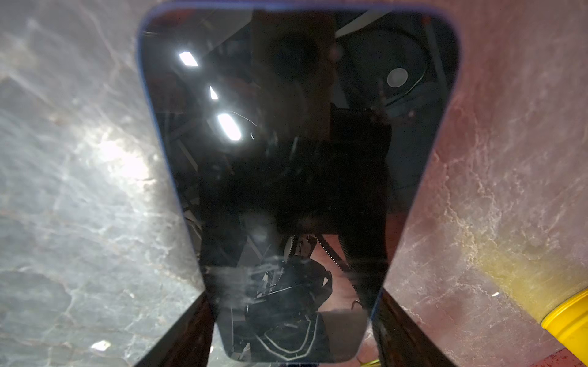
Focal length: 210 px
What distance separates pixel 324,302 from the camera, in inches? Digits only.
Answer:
3.5
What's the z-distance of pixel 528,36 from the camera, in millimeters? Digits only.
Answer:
72
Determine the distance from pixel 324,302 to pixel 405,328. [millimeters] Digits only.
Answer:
31
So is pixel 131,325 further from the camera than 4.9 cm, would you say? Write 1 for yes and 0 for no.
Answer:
1
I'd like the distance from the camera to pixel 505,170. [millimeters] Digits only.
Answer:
104
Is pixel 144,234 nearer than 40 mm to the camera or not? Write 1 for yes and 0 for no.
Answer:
0
